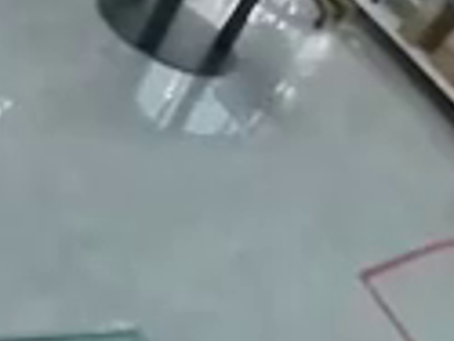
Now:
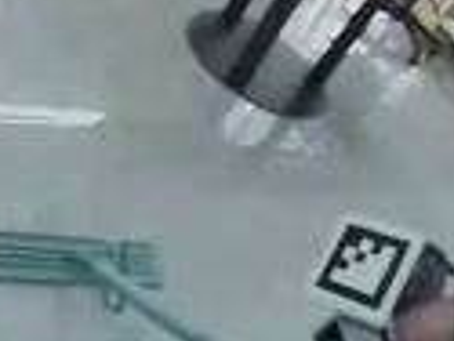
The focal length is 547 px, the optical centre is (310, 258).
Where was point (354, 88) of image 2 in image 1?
[262, 50]
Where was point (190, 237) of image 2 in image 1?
[117, 183]
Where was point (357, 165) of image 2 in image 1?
[271, 119]
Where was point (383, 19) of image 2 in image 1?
out of view
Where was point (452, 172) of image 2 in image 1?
[362, 121]
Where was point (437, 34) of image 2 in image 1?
out of view
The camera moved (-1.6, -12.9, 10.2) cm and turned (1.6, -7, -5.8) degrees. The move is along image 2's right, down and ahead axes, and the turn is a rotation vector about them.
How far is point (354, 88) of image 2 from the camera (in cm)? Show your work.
Match in image 1: (262, 50)
Lens distortion: too large to triangulate
Depth by eye ≈ 204.5 cm
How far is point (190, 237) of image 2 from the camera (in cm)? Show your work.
Match in image 1: (117, 183)
Lens distortion: too large to triangulate
Depth by eye ≈ 115.2 cm
